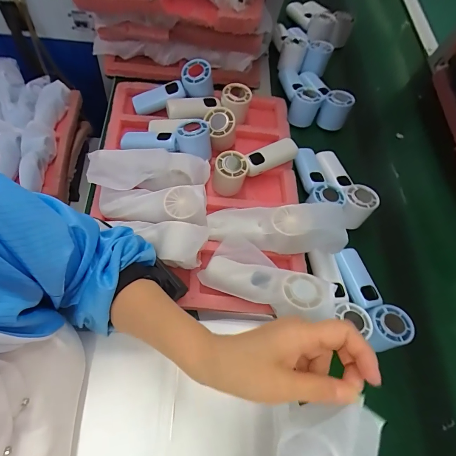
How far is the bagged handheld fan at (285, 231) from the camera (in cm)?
42.8
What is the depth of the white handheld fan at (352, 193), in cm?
50.5
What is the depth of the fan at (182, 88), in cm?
54.5
